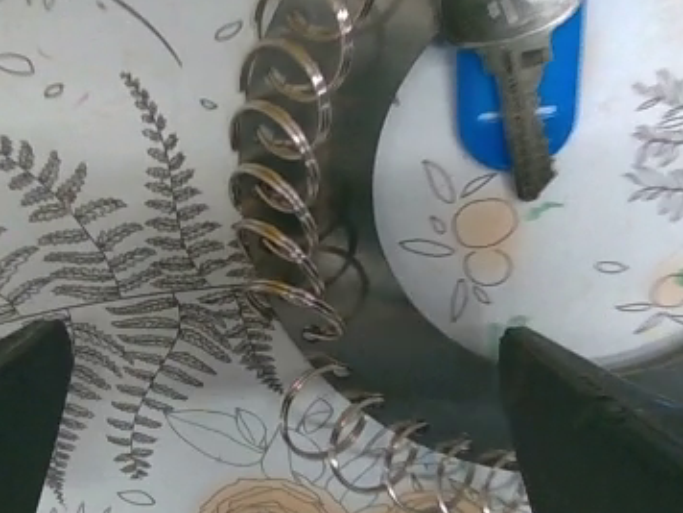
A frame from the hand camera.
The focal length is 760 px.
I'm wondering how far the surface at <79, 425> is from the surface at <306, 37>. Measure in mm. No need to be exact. 107 millimeters.
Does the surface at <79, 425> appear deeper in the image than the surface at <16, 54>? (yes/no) Yes.
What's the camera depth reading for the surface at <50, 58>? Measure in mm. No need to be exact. 144 millimeters.
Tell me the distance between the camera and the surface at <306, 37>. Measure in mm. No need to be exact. 142 millimeters.
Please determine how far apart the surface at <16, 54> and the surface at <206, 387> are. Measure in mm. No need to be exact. 83 millimeters.
